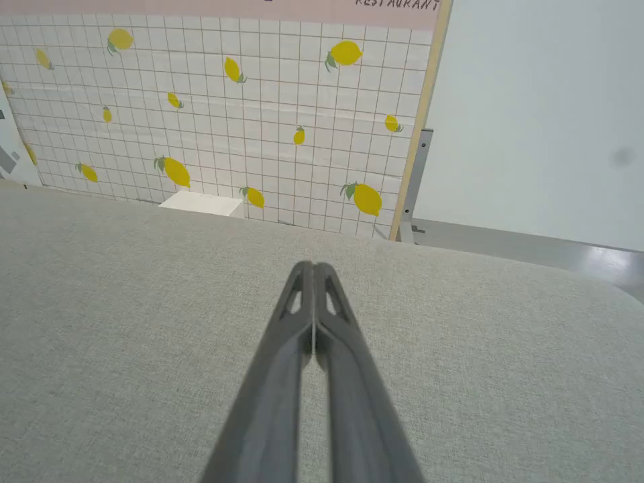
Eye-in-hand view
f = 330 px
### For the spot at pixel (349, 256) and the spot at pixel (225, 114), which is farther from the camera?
My answer is the spot at pixel (225, 114).

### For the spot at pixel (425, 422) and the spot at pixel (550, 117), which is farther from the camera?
My answer is the spot at pixel (550, 117).

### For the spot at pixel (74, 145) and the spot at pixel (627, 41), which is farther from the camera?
My answer is the spot at pixel (74, 145).

